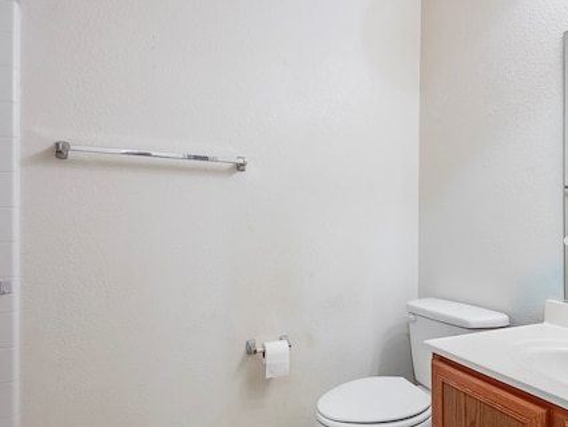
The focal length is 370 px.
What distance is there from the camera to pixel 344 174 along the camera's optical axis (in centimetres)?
169

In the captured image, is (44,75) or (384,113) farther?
(384,113)

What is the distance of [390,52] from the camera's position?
1796mm

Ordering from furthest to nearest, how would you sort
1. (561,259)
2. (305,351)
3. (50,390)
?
1. (305,351)
2. (50,390)
3. (561,259)

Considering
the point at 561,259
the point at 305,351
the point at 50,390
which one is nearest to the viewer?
the point at 561,259

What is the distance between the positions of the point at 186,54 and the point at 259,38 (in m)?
0.31

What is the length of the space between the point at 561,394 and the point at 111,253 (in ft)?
4.56

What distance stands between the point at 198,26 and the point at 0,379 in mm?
1394

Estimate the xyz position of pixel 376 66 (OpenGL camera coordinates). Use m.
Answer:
(0.44, 0.69, -1.77)

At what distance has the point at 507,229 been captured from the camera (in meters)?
1.31

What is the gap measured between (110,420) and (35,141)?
99 centimetres

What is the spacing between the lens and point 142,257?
1.44 m

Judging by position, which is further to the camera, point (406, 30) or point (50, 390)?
point (406, 30)

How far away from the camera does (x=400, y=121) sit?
180cm

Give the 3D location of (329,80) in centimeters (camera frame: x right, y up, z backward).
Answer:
(21, 58, -169)

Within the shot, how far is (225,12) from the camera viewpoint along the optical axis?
62.2 inches

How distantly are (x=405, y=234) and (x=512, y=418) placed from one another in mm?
1130

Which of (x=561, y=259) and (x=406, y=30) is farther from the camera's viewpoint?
(x=406, y=30)

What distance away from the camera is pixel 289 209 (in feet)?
5.26

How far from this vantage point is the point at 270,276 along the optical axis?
5.14 ft

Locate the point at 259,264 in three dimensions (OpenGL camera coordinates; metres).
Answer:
(-0.09, -0.21, -1.56)

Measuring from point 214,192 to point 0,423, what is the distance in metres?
1.00

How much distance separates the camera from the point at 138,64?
4.85 feet
